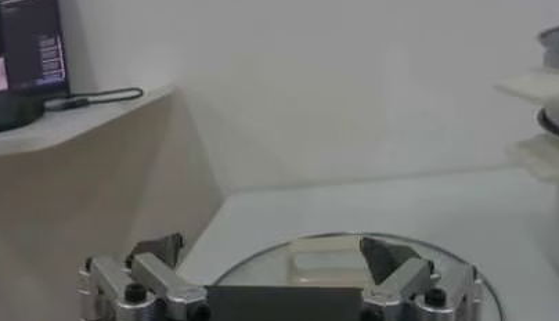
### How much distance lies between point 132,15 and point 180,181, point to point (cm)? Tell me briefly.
Just about 30.0 cm.

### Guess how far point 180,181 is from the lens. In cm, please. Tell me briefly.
Close to 81.8 cm.

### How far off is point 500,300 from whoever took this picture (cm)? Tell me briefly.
Close to 43.1 cm.

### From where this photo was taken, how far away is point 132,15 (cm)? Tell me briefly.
Close to 74.1 cm.

